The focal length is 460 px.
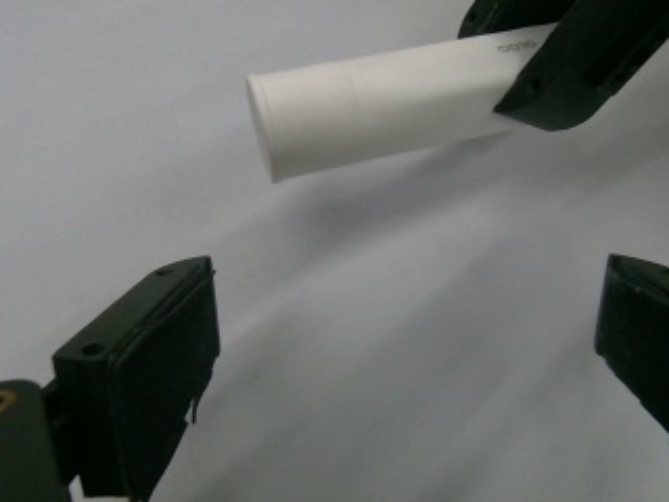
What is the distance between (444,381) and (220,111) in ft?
0.38

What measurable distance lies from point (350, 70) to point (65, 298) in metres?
0.10

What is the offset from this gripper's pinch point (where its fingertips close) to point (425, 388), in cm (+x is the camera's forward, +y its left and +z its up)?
(0.4, -0.8, -2.8)

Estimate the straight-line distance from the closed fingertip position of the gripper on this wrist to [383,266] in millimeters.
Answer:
20

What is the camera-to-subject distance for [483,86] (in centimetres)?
11.2

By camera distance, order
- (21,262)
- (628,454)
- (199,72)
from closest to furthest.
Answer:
(628,454)
(21,262)
(199,72)

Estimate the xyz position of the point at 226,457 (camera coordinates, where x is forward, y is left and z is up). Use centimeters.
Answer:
(11.1, 2.6, -5.0)

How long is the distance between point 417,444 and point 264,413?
0.04 metres

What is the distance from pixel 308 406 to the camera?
4.54 inches

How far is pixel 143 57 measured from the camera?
0.561ft

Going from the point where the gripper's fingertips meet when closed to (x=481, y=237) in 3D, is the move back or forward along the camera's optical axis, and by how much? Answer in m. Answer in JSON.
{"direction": "forward", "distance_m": 0.023}

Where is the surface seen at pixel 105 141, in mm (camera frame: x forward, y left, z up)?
(154, 76, 36)

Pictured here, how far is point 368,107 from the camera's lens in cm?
10.5

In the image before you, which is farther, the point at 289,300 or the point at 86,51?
the point at 86,51

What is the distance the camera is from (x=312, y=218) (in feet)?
0.46

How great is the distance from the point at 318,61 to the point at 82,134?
8.6 centimetres

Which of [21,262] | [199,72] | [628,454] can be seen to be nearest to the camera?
[628,454]

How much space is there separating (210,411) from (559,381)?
0.298 ft

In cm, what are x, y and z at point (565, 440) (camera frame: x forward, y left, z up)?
(11.0, -5.8, -4.7)

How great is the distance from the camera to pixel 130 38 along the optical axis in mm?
176

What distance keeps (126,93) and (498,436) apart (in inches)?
6.38

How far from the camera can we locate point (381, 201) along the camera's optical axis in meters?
0.14

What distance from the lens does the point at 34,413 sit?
0.06m

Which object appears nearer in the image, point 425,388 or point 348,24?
point 425,388

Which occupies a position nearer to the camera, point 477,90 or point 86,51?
point 477,90

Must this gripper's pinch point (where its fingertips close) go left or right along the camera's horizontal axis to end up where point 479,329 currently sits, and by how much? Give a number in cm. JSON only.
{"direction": "right", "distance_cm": 2.5}

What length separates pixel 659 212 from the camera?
0.455 feet
